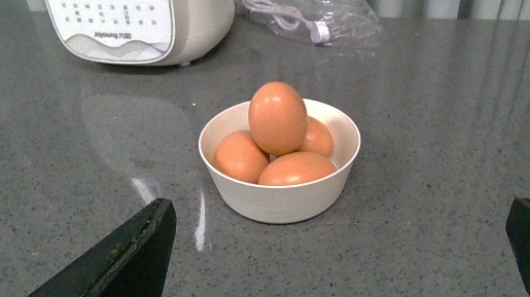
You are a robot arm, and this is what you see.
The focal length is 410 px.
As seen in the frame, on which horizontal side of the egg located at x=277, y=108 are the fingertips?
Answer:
right
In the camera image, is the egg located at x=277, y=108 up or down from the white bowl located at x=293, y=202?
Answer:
up
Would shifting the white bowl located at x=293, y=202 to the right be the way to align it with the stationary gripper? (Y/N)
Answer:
Y
